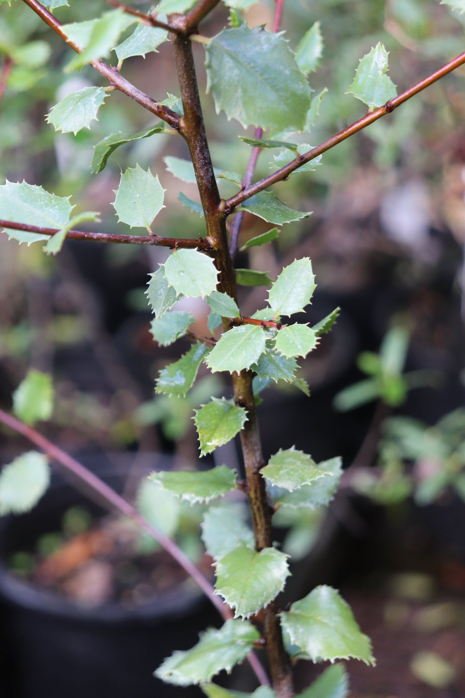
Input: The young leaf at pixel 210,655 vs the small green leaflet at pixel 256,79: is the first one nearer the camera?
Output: No
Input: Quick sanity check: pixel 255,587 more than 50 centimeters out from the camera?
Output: No
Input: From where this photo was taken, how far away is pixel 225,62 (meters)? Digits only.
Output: 0.193
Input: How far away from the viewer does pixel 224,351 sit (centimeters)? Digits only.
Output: 21.5
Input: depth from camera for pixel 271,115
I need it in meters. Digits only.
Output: 0.193
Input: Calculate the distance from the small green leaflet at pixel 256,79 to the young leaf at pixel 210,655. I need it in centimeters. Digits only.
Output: 17.9
